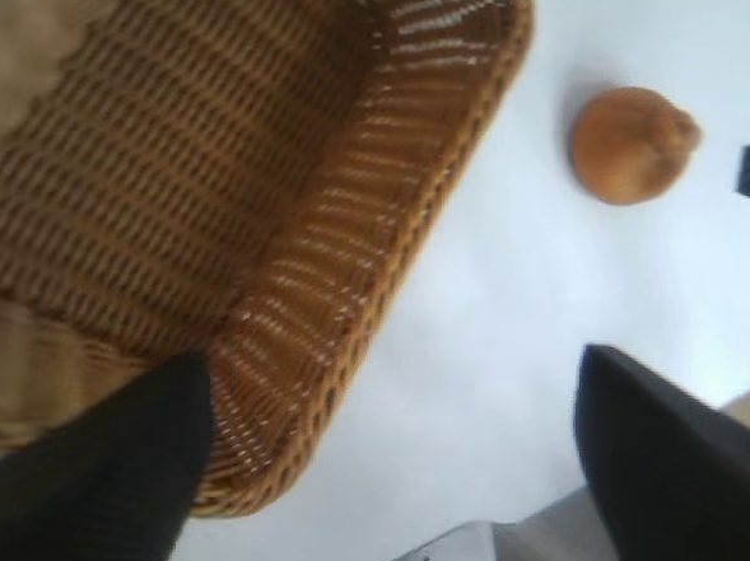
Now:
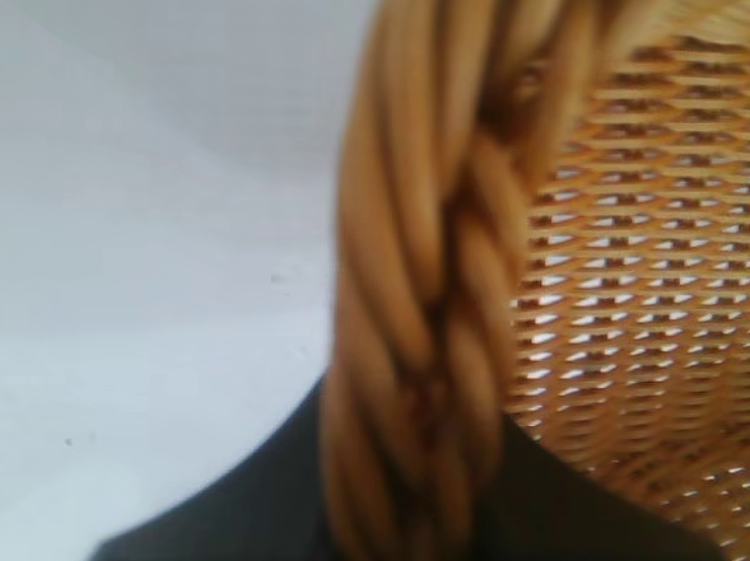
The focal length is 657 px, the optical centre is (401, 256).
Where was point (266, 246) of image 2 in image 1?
out of view
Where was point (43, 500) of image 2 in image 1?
out of view
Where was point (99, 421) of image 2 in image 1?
out of view
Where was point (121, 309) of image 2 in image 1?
out of view
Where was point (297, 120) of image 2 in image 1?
out of view
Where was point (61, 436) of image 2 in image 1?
out of view
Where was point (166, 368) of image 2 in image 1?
out of view
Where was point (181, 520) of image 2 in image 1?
on the gripper
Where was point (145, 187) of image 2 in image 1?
out of view
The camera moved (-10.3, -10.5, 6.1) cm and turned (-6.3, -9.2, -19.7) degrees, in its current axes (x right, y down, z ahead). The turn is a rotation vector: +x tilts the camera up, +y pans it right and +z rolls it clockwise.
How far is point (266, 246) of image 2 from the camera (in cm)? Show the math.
Match in image 1: out of view, so can't triangulate
Depth ≈ 23.2 cm
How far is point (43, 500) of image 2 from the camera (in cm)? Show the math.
Match in image 1: out of view, so can't triangulate
Depth ≈ 24.2 cm
